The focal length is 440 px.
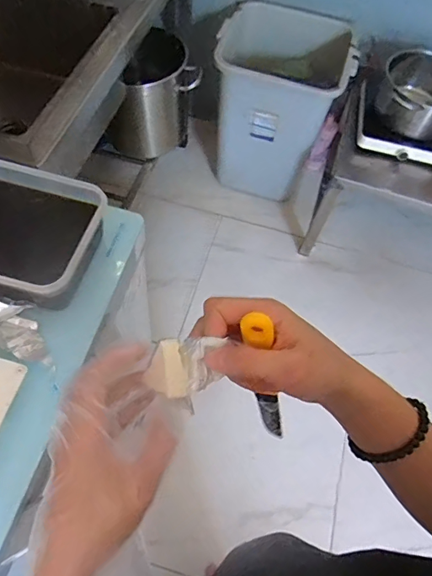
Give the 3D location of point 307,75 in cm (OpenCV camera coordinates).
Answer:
(30.5, -71.2, 150.7)

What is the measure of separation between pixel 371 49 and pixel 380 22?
8.4 cm

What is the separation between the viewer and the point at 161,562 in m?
1.058

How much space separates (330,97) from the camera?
131.9 cm

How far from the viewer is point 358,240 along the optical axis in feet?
5.231

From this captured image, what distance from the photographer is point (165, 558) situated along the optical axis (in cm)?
106.9

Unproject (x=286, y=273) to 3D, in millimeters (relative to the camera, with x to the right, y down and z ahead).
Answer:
(246, -51, 1557)

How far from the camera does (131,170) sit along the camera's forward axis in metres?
1.511

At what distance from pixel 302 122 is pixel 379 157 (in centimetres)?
25.6

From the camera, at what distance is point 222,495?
116.1cm

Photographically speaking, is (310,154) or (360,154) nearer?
(360,154)

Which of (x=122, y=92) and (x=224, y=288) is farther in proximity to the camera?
(x=224, y=288)

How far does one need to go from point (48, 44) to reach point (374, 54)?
102.6cm

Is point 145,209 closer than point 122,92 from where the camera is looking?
No

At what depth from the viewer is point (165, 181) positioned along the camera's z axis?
5.253 feet

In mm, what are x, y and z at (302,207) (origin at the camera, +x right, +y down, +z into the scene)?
(324, -301, 1672)

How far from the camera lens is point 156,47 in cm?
151.7

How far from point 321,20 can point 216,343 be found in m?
1.462

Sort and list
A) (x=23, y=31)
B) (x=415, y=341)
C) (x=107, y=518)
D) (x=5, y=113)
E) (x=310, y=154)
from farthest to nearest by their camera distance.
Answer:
(x=310, y=154) > (x=415, y=341) > (x=5, y=113) > (x=23, y=31) > (x=107, y=518)

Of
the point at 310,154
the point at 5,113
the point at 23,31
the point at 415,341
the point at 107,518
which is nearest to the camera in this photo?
the point at 107,518

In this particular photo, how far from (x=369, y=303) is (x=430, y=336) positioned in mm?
217

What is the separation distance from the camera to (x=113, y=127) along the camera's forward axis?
4.813 feet

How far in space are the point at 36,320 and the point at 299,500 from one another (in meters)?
0.964
